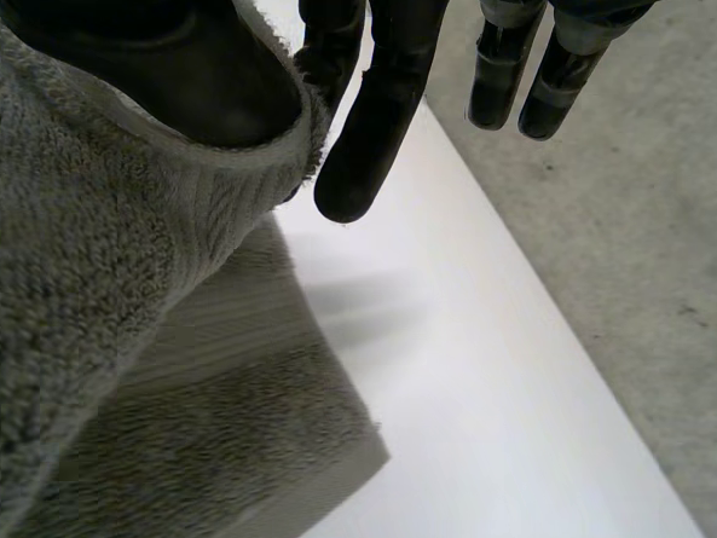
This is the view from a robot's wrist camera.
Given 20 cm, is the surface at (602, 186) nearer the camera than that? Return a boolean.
false
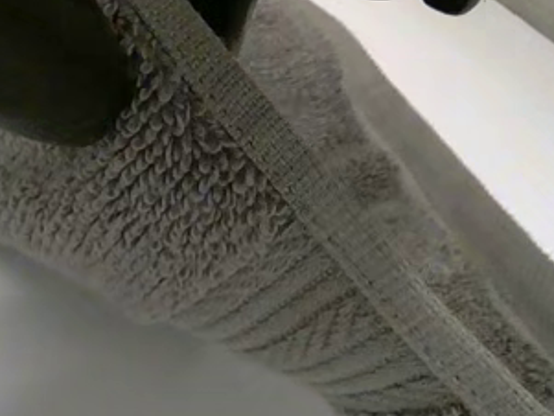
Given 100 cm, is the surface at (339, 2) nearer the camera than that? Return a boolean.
true
